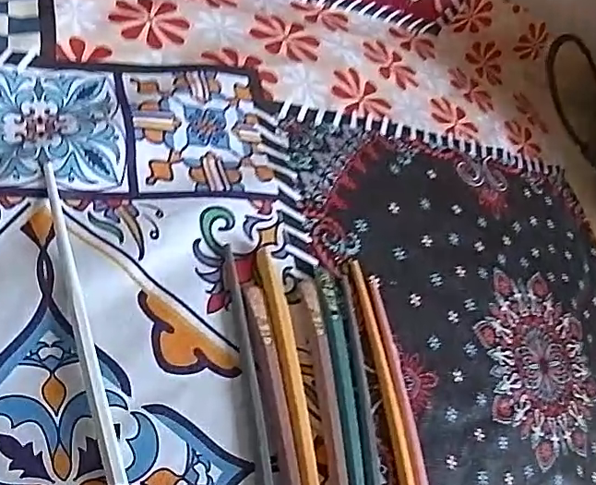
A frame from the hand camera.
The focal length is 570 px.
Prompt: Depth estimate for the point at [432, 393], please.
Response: I'd say 231 millimetres.

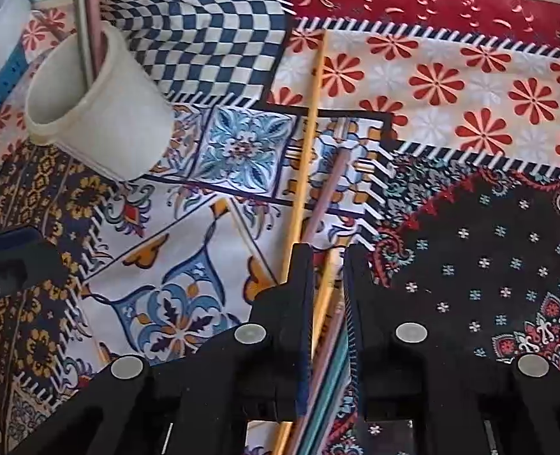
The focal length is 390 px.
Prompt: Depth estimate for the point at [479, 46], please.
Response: I'd say 246 millimetres.

